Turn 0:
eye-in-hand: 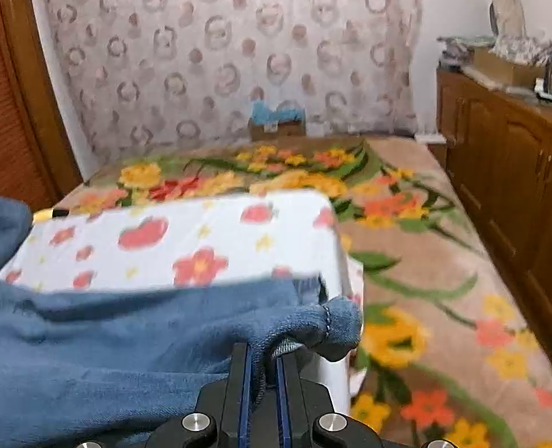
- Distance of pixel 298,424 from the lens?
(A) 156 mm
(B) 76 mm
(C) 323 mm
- (B)
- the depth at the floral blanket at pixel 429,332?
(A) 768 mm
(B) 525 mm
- (B)
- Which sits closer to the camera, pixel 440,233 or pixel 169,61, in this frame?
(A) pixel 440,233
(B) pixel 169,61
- (A)
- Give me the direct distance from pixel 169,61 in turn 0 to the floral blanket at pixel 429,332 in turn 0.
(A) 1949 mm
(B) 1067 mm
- (A)
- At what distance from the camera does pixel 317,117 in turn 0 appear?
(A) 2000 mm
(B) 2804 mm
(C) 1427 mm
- (A)
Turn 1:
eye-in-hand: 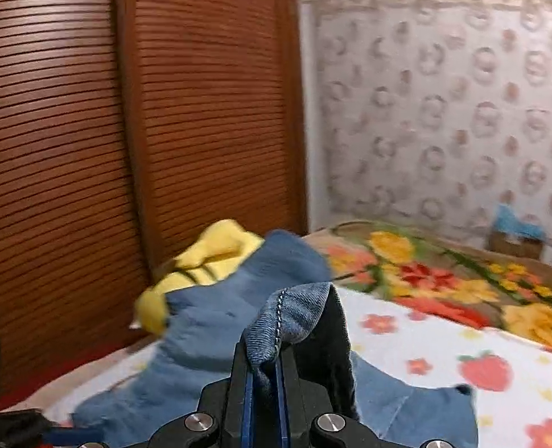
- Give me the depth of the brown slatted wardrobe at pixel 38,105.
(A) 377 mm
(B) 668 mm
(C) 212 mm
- (B)
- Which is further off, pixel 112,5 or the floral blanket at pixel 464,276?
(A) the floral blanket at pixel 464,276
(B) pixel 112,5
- (A)
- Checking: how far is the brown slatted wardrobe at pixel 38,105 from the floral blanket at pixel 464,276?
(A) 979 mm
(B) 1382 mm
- (B)
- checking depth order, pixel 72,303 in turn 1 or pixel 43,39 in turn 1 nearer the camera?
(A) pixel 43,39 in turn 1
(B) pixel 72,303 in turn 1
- (A)
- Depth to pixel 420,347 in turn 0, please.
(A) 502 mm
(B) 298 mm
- (A)
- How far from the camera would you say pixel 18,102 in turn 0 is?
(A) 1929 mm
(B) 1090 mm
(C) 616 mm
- (B)
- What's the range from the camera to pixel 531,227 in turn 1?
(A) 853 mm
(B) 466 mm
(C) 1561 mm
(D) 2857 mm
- (C)
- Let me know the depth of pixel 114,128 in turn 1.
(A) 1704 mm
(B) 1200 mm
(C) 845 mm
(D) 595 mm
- (C)
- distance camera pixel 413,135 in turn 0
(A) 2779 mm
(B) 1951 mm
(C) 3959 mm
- (B)
